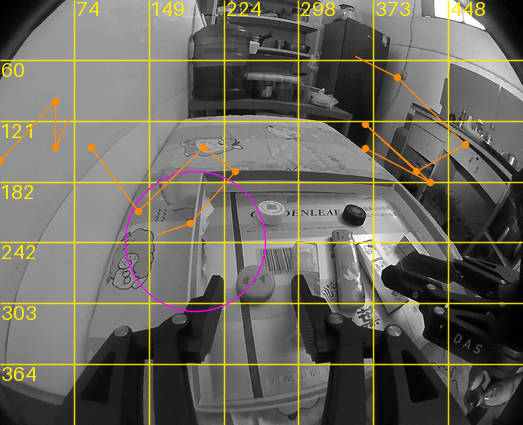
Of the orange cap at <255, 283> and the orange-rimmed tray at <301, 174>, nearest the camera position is the orange cap.
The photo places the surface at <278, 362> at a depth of 11.7 cm.
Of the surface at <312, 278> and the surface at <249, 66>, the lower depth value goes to the surface at <312, 278>.
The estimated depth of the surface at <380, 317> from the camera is 14.2 cm.
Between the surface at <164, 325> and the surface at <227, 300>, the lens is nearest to the surface at <164, 325>.
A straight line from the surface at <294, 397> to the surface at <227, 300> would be 8.9 cm long.
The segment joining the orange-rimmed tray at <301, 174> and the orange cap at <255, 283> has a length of 15.9 cm.
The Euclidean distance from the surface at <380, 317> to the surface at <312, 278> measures 8.0 cm.
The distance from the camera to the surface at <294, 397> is 9.4 cm.
